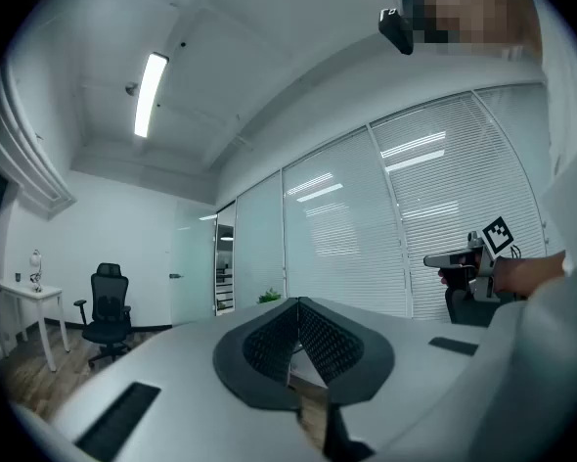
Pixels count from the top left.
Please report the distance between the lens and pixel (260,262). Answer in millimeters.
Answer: Roughly 1830 mm.
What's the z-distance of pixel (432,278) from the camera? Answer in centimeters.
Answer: Looks like 69.4 cm.
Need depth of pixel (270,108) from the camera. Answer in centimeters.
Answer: 204.5 cm, roughly.
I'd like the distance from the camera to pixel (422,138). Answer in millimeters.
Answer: It's 779 mm away.
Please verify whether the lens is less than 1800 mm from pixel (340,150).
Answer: Yes
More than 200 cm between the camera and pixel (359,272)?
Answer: No
